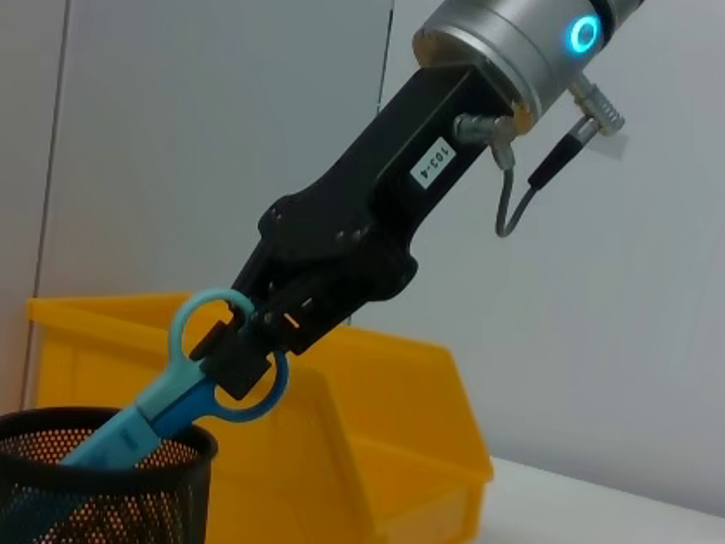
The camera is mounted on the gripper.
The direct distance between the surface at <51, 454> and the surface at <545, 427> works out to 552 mm.
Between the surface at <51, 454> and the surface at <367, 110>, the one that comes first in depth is the surface at <51, 454>.
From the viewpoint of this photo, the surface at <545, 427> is 865 mm away.
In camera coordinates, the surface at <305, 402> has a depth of 467 mm.
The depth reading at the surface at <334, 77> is 831 mm.
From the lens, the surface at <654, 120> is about 823 mm away.
